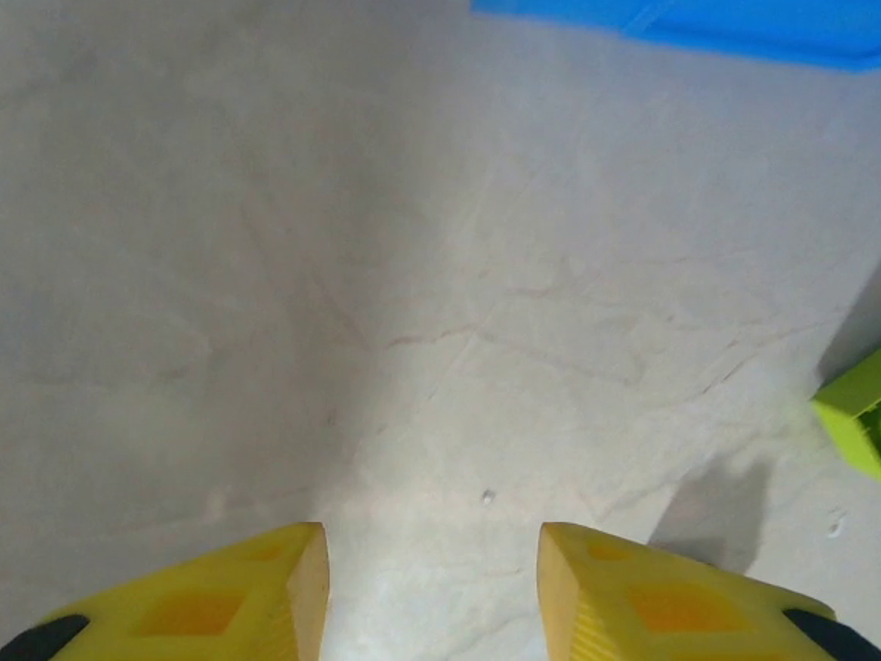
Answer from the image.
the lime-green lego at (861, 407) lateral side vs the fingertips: right
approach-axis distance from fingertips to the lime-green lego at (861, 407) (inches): 3.5
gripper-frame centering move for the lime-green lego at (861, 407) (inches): right: 5.5 and down: 1.2
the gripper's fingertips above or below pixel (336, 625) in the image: above
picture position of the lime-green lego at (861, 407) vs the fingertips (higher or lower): higher
